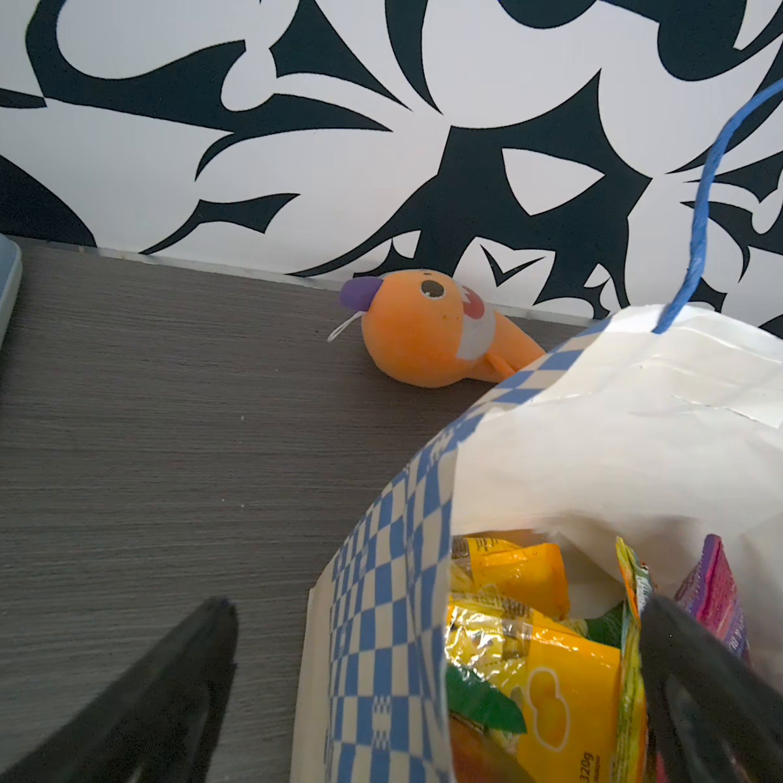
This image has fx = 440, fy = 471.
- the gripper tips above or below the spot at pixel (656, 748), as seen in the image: above
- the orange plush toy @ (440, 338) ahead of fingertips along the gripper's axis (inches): 11.1
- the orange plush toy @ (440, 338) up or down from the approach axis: down
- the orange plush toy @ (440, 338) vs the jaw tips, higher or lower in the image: higher
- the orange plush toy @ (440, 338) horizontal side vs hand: right
